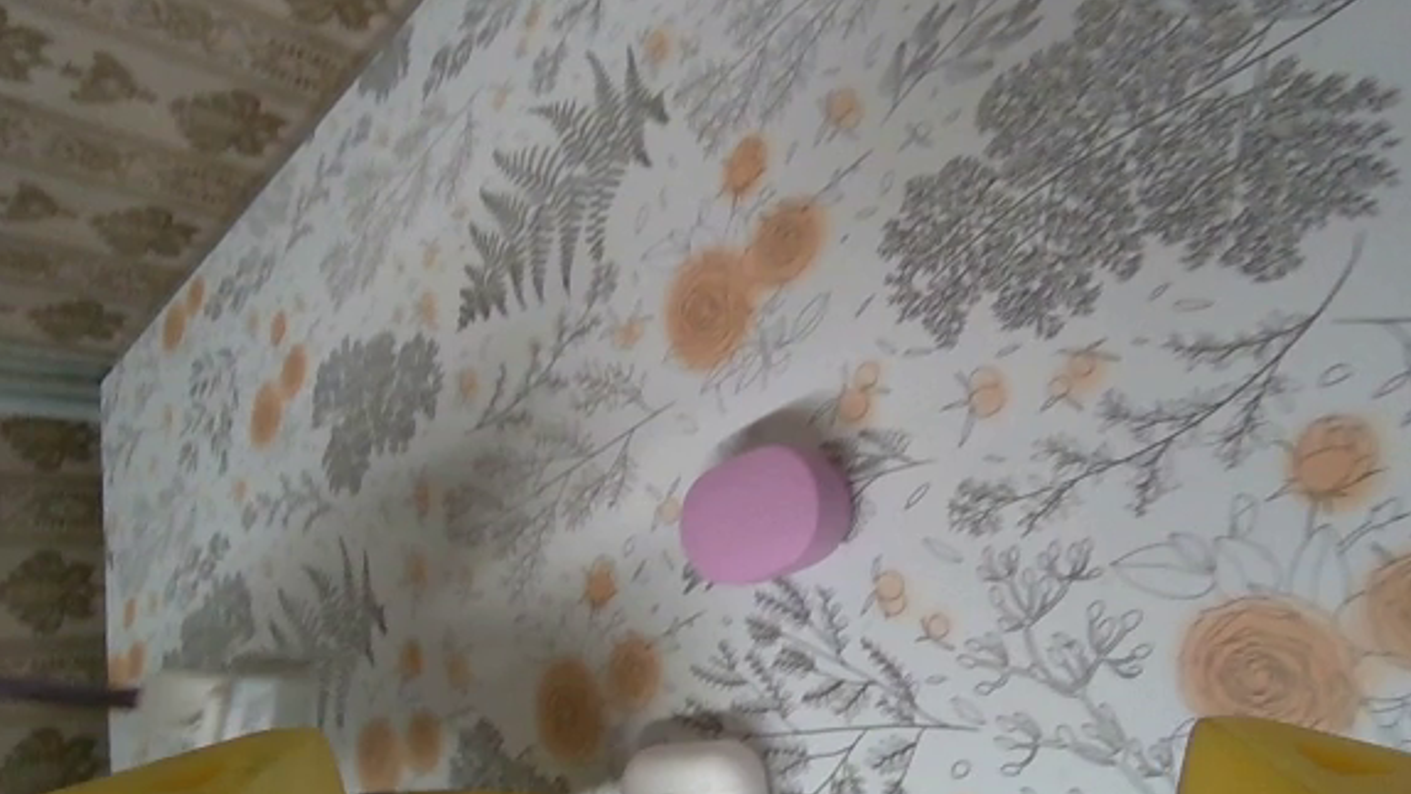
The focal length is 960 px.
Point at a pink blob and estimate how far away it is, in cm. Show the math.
Position in the image: (768, 512)
Edges: (744, 452), (785, 573)
Size in pixels = √((785 − 744)² + (573 − 452)²) = 128 px
Actual size ≈ 4.1 cm
Distance from the camera = focal length × actual size ÷ size in pixels = 960 × 4.1 ÷ 128 = 30.7 cm
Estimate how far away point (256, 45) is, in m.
0.583
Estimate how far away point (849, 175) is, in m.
0.333
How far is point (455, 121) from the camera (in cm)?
49.6
